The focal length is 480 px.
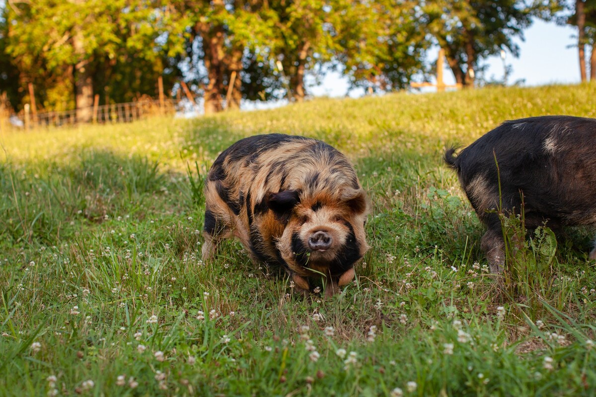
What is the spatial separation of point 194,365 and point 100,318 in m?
1.03

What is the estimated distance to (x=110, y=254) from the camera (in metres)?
4.14

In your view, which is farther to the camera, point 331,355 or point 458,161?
point 458,161

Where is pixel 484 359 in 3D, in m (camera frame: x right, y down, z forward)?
(0.86, 0.75, 2.23)

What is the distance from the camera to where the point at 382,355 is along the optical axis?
2.44m

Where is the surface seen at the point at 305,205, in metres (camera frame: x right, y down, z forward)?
(0.05, 0.05, 3.28)

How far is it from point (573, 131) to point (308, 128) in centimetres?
574

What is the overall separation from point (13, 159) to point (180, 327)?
7.39 meters

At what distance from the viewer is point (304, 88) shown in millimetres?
30000

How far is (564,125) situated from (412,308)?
1815 millimetres

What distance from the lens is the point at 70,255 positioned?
4.26m

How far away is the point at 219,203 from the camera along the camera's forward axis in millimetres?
4289

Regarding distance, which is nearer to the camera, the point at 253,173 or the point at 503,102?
the point at 253,173

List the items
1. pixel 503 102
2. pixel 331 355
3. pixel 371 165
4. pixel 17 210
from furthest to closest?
pixel 503 102, pixel 371 165, pixel 17 210, pixel 331 355

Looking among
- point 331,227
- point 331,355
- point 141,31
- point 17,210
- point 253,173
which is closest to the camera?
point 331,355

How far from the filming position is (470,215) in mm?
4547

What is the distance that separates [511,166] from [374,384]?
7.01ft

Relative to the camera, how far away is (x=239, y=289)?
3727 mm

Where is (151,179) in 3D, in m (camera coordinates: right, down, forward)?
(-2.03, -0.26, 6.65)

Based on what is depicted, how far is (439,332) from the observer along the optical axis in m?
2.55

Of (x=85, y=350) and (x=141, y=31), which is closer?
(x=85, y=350)

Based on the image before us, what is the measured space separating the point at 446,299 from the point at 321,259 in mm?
917

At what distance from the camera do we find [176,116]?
1299cm
